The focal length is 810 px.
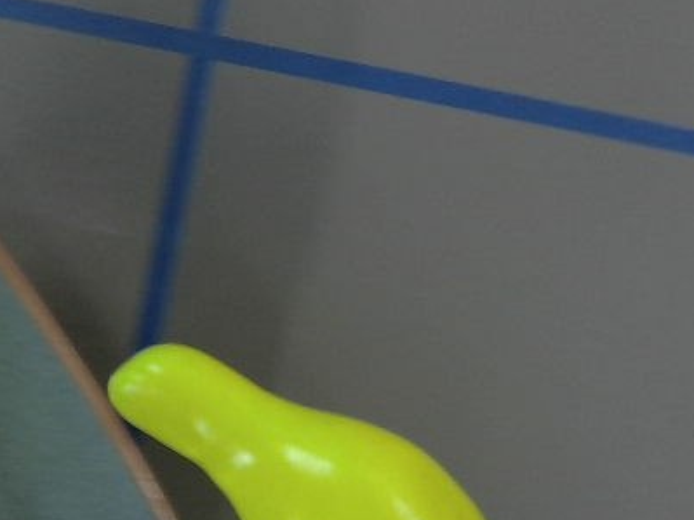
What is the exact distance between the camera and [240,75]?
331mm

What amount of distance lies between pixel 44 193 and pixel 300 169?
0.11 metres

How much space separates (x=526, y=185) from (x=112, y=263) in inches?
6.68

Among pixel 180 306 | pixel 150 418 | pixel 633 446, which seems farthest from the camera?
pixel 180 306

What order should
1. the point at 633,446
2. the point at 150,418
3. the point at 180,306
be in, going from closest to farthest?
the point at 150,418 < the point at 633,446 < the point at 180,306

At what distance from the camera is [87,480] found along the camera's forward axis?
265 mm

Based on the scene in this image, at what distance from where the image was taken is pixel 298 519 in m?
0.14

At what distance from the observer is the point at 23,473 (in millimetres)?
274

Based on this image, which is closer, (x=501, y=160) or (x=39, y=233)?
(x=501, y=160)

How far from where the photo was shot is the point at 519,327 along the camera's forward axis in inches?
12.30

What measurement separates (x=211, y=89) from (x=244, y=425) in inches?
8.23

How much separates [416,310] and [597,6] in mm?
140

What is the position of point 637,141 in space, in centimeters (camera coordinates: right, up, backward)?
(11.3, 4.6, -31.0)

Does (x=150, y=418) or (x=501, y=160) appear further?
(x=501, y=160)

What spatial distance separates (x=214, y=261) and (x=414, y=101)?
0.10 meters

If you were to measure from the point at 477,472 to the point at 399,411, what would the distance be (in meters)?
0.04

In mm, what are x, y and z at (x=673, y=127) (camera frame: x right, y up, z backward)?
(127, 51, -308)

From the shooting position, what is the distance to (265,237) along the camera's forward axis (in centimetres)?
32.7

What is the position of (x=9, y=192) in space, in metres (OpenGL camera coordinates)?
(-0.139, 0.028, -0.341)

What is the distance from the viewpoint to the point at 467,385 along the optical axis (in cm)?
31.4

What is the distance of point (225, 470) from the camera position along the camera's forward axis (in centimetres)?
15.2

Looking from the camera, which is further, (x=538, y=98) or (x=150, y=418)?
(x=538, y=98)

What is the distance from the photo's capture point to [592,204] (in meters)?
0.31
